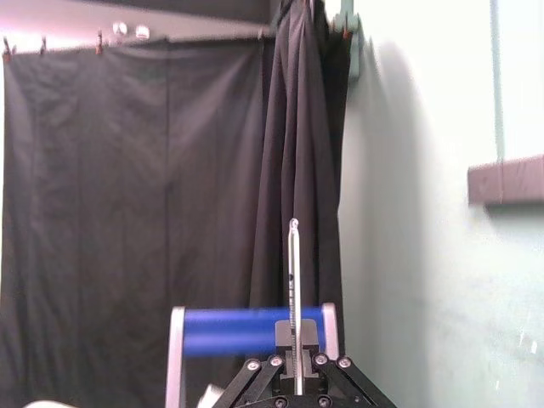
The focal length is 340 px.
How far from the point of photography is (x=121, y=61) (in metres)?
1.34

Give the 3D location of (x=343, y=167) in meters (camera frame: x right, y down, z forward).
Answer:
(0.301, -0.186, 1.473)

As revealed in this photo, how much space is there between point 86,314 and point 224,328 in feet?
3.11

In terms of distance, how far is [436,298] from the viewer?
92.0 cm

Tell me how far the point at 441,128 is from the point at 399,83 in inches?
10.55

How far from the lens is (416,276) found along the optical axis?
100.4 centimetres

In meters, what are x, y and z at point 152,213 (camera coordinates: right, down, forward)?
(-0.472, 0.017, 1.284)

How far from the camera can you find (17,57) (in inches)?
53.98

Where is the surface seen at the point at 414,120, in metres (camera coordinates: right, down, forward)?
(0.428, -0.275, 1.026)

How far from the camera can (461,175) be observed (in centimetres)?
84.6

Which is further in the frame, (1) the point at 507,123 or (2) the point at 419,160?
(2) the point at 419,160

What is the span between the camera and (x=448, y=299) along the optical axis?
879mm

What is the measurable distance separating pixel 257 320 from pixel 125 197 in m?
0.92

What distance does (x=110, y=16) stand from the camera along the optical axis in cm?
256.6

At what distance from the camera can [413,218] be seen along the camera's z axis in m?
1.02

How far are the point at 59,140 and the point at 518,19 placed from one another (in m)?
1.53

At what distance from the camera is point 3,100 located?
135.4cm

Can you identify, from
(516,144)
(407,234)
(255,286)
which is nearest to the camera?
(516,144)

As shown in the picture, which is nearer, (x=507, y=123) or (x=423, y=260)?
(x=507, y=123)

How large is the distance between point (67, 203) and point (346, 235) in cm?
114.3

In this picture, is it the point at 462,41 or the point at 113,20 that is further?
the point at 113,20

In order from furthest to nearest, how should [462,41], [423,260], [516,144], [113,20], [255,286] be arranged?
[113,20]
[255,286]
[423,260]
[462,41]
[516,144]

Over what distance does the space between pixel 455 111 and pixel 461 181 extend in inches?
7.33
